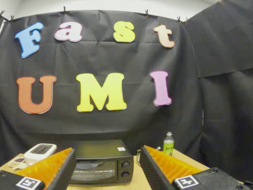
Can you tell how far the spot at pixel (189, 60) is from the camera?
Answer: 118.2 cm
Checking: how far is the spot at pixel (100, 28) from the spot at pixel (187, 49)?
Answer: 86.7 cm
Depth to the spot at pixel (100, 28), please.
Answer: 108.5 cm
What's the distance to the spot at pixel (107, 43) from the camera position?
Answer: 107.7 cm
how far apart the spot at pixel (189, 60) and the spot at pixel (59, 93)
Answer: 117.8 cm
